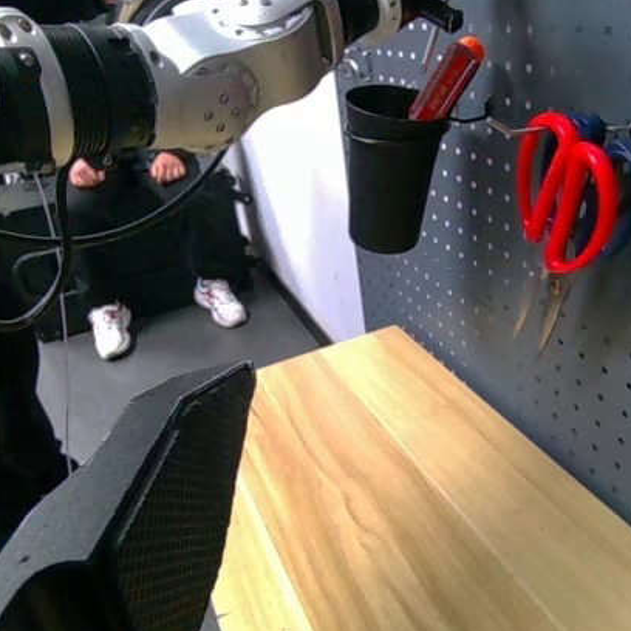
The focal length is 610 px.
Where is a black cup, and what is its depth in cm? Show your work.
Location: (392, 147)
Opposite edges: (348, 168), (432, 171)
Span in the image = √((432 − 348)² + (171 − 168)²) = 84 px
Actual span ≈ 6.4 cm
Distance from the camera = focal length × actual span / span in the image = 610 × 6.4 / 84 = 46.5 cm
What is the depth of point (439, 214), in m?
0.589
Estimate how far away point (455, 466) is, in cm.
52.6
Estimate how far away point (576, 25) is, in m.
0.360
